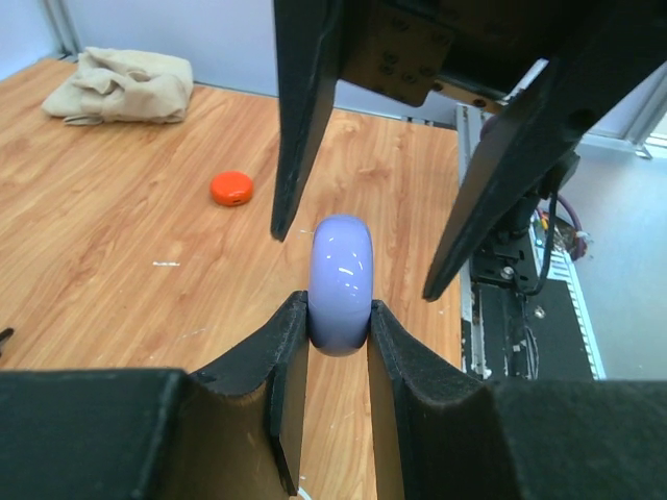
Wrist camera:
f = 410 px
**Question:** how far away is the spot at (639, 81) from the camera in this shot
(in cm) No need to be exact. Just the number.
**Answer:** 10

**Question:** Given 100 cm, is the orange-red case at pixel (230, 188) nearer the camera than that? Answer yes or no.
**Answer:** Yes

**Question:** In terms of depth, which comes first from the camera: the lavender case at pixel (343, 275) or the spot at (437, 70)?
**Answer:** lavender case at pixel (343, 275)

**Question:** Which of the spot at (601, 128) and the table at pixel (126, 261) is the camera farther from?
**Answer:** spot at (601, 128)

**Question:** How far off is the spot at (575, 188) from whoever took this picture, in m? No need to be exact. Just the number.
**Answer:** 0.56

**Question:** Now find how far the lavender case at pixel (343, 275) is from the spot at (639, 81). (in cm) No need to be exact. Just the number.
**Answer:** 9

